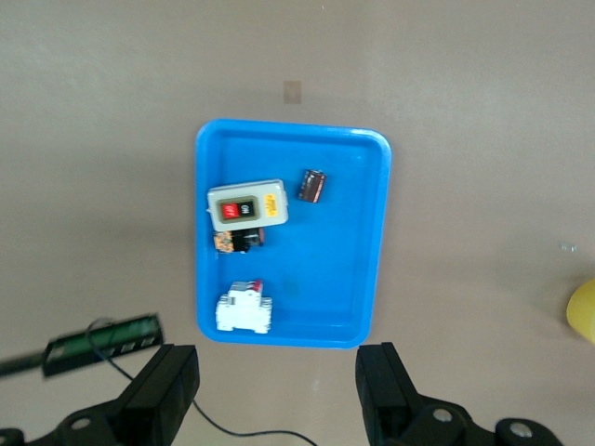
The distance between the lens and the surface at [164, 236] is 54.3 cm.
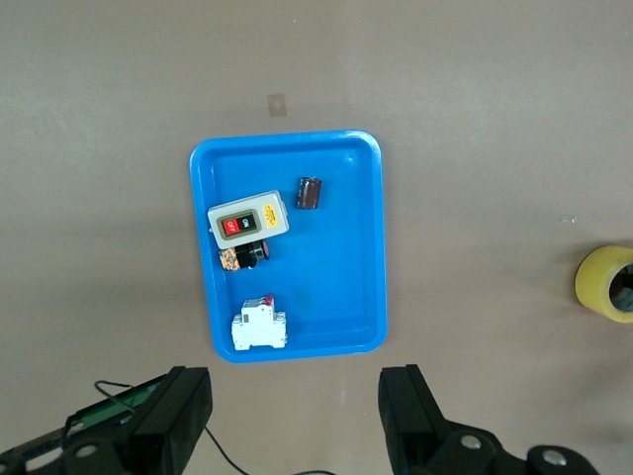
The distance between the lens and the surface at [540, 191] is 58.4 cm.
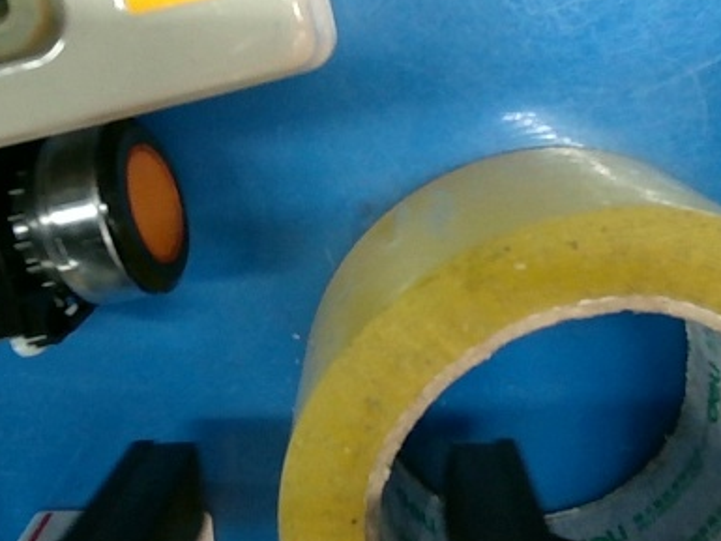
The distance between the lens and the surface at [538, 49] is 14.6 cm.
